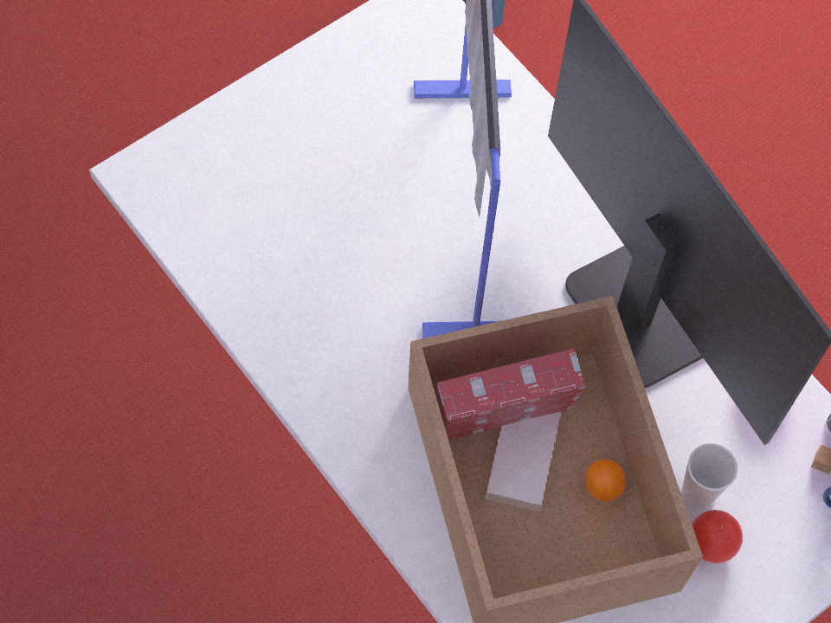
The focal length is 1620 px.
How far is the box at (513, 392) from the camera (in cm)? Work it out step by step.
Real size ≈ 20.4 cm
Edge pixels: (440, 411), (582, 376)
Size in the image = √((582 - 440)² + (411 - 376)²) = 146 px
Distance = focal length · real size / size in the image = 1620 · 20.4 / 146 = 226.4 cm
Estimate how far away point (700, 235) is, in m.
2.180
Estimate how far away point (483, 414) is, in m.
2.256
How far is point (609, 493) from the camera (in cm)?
232.6
